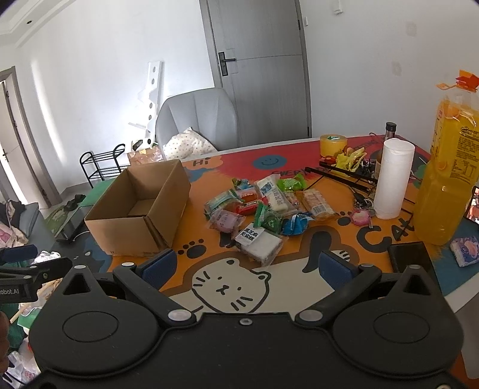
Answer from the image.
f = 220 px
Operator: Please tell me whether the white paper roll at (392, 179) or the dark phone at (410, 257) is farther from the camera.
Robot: white paper roll
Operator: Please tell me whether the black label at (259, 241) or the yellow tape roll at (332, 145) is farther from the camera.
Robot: yellow tape roll
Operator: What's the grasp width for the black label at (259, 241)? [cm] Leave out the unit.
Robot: 7.1
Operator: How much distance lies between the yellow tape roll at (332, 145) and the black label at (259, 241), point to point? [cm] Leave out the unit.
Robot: 36.9
